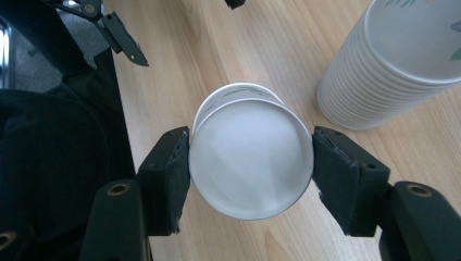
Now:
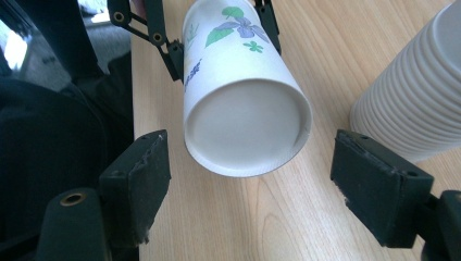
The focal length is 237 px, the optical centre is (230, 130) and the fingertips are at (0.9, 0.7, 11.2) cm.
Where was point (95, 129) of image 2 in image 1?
[93, 127]
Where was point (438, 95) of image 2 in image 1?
[374, 79]
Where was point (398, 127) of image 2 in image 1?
[350, 103]
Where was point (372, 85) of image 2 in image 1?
[330, 65]
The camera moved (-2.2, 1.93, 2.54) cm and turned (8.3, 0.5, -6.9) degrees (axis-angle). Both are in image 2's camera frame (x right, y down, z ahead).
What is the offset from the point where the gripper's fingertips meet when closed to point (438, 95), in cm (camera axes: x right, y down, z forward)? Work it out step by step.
In image 1: (374, 79)
Lens distortion: small
With the camera's turn undone = (374, 79) rotated by (-8.3, -0.5, 6.9) degrees = (372, 131)
Shift in x = 372 - 438 = -66 px
Pixels from centre = 372 - 230 = 142 px
Depth = (focal length * move right - pixels from centre * move ahead) / shift = (237 * (-2.2) - 142 * 2.54) / (-66) = (-521.4 - 360.68) / (-66) = -882.08 / (-66) = 13.4 cm
Right of the camera = (x - centre x) * depth / focal length = (438 - 230) * 13.4 / 237 = 11.8 cm
Down from the camera = (y - centre y) * depth / focal length = (95 - 130) * 13.4 / 237 = -2.0 cm
From the fingertips = (right, down, depth) - fingertips = (11.8, -2.0, 13.4) - (0.9, 0.7, 11.2) = (10.9, -2.7, 2.2) cm
Would closing now pinch that exact spot? no
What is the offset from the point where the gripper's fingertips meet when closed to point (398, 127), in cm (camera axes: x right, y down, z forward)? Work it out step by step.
In image 1: (350, 103)
Lens distortion: small
With the camera's turn undone = (350, 103) rotated by (-8.3, -0.5, 6.9) degrees = (348, 152)
Shift in x = 348 - 398 = -50 px
Pixels from centre = 348 - 230 = 118 px
Depth = (focal length * move right - pixels from centre * move ahead) / shift = (237 * (-2.2) - 118 * 2.54) / (-50) = (-521.4 - 299.72) / (-50) = -821.12 / (-50) = 16.4 cm
Right of the camera ~ 11.8 cm
Down from the camera ~ -0.2 cm
From the fingertips = (right, down, depth) - fingertips = (11.8, -0.2, 16.4) - (0.9, 0.7, 11.2) = (10.9, -0.9, 5.2) cm
Would closing now pinch that exact spot? no
